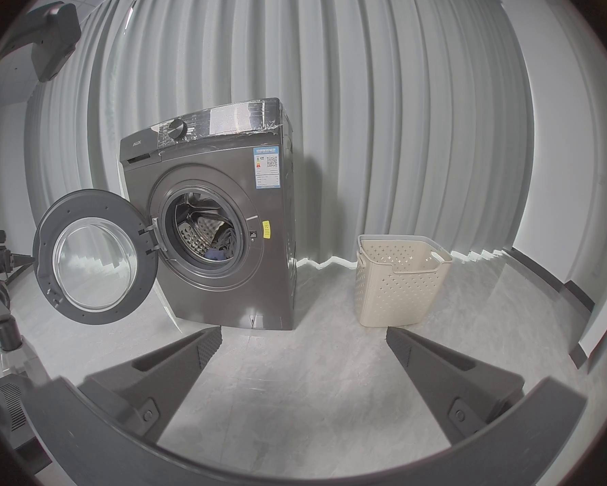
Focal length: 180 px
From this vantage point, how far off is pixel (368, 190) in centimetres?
101.9 cm
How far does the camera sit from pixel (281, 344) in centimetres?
67.1 cm
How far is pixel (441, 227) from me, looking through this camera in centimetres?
112.1 cm
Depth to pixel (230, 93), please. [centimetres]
78.1 cm
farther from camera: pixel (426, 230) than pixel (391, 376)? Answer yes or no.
yes
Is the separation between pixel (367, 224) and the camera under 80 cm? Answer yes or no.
no
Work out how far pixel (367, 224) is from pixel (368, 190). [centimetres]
21.7 cm
